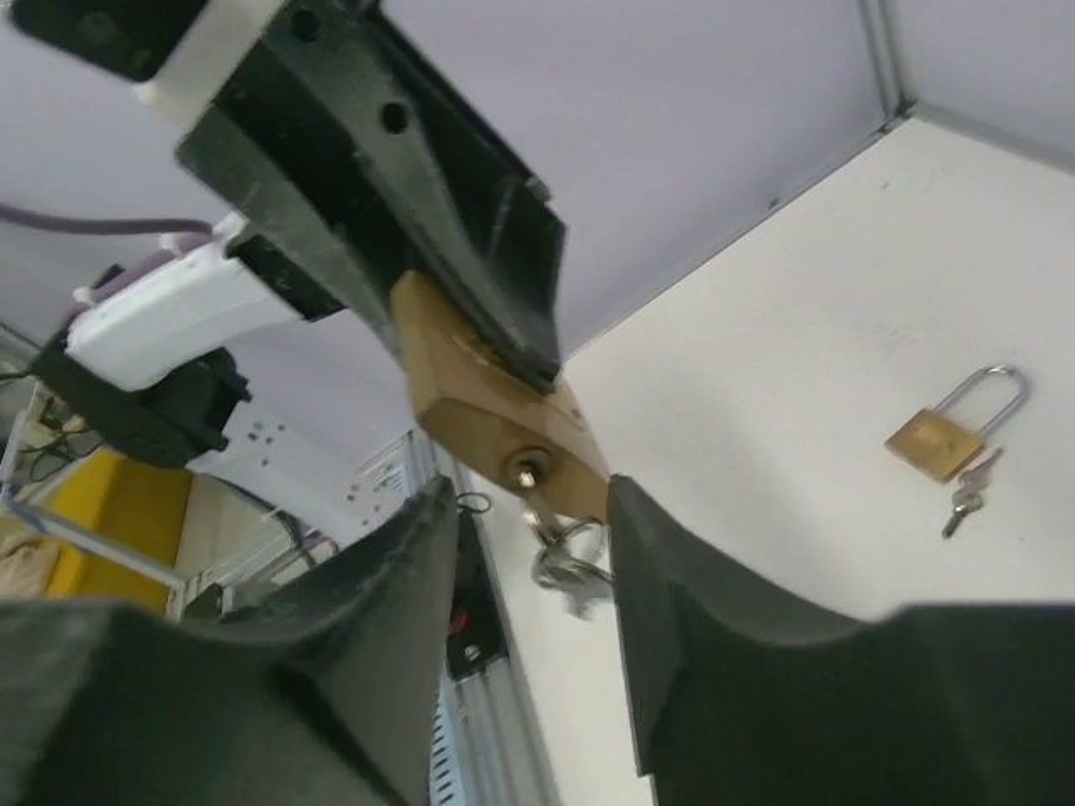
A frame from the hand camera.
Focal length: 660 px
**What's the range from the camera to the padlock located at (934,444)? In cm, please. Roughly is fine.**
Somewhere near 53cm.

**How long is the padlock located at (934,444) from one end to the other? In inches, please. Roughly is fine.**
That's around 5in.

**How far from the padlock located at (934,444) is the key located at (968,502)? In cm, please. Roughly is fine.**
I get 5cm.

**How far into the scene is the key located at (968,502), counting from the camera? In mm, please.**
Depth: 500mm.

